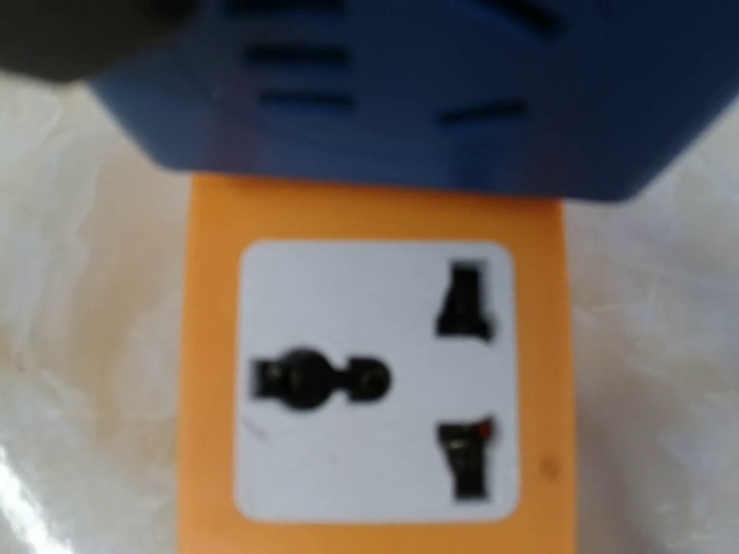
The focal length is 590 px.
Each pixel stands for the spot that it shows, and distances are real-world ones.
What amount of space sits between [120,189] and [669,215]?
4.95 inches

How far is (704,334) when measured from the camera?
0.371ft

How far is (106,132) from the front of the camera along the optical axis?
0.14m

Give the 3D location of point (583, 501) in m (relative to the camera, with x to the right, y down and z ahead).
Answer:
(0.041, 0.042, 0.103)

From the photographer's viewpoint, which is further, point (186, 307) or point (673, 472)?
point (673, 472)

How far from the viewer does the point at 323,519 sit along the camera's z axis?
64 millimetres

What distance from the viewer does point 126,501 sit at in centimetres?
10.7

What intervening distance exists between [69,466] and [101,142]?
0.08 m

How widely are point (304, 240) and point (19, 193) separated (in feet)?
0.34

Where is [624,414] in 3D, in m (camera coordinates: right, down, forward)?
(0.051, 0.027, 0.108)

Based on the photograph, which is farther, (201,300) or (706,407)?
(706,407)

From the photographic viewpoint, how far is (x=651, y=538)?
10.0cm

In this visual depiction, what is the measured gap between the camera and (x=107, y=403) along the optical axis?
0.374 feet

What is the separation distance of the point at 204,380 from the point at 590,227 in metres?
0.09

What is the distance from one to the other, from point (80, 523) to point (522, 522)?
88mm

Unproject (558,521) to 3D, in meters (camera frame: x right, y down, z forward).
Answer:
(0.023, 0.029, 0.065)

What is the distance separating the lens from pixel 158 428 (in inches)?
4.40

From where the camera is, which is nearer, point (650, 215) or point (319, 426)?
point (319, 426)

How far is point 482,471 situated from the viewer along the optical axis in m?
0.07

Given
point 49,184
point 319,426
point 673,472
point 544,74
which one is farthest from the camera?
point 49,184

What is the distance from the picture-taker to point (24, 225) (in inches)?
5.09

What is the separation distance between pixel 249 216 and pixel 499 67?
3.8 centimetres

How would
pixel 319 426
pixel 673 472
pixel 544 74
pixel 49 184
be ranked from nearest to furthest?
pixel 544 74, pixel 319 426, pixel 673 472, pixel 49 184
